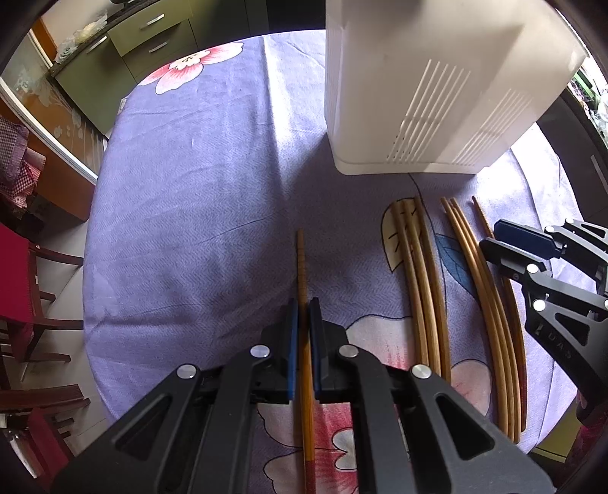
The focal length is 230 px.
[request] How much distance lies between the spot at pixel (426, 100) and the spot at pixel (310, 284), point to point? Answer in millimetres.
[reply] about 114 millimetres
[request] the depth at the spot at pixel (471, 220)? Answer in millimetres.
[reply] about 140 millimetres
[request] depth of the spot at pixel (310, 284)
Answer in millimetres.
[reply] about 132 millimetres
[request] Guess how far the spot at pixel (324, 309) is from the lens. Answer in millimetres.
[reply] about 128 millimetres
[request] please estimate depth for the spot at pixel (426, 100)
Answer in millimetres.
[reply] about 80 millimetres
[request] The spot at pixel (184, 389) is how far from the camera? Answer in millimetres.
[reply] about 57 millimetres
